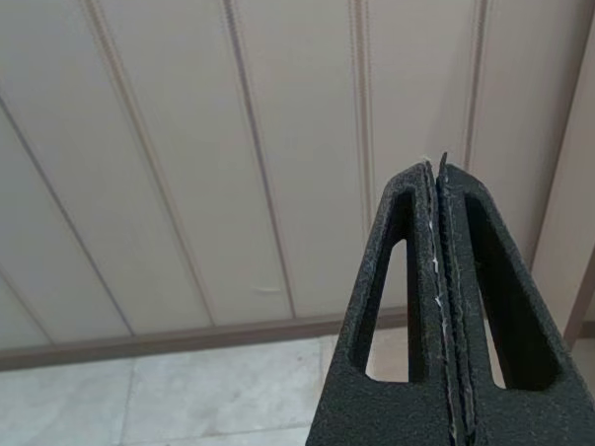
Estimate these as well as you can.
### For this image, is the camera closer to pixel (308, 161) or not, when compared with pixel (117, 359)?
Yes.

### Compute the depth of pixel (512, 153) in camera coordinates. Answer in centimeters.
73.4cm.

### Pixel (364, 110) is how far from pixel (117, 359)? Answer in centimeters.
56.9cm.

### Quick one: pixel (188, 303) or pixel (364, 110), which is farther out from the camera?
Pixel (188, 303).

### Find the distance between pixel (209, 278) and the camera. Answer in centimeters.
89.9cm.

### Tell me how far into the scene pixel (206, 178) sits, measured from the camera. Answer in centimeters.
75.7cm.

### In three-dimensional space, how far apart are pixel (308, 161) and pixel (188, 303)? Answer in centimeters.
31.7cm.

